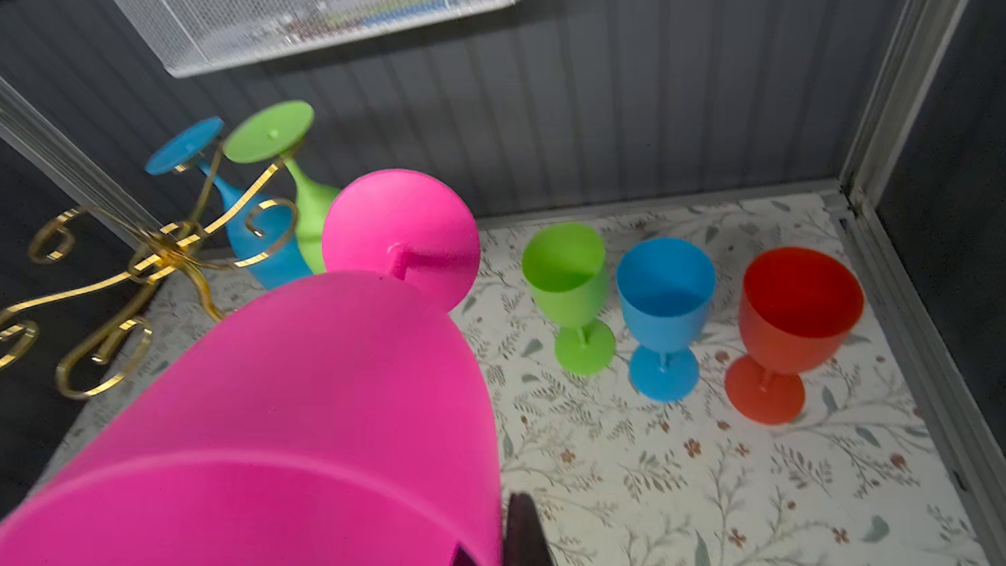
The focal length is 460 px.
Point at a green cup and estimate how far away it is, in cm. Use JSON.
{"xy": [567, 296], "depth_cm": 42.3}
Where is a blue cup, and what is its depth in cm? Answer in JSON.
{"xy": [667, 271], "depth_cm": 43.6}
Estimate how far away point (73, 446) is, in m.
0.69
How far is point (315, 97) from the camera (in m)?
0.64
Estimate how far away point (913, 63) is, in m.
0.50
